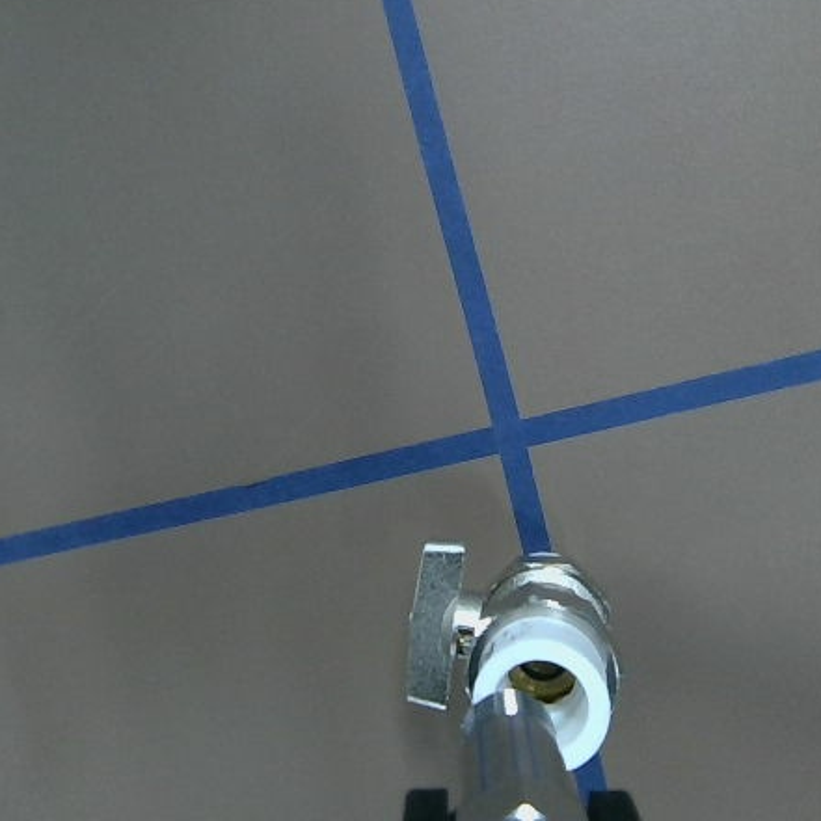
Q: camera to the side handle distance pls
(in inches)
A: About 10.1 inches from the camera.
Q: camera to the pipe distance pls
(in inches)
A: About 6.1 inches from the camera.
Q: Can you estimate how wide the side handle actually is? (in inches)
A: Maybe 0.6 inches.
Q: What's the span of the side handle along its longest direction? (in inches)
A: It's 1.9 inches long.
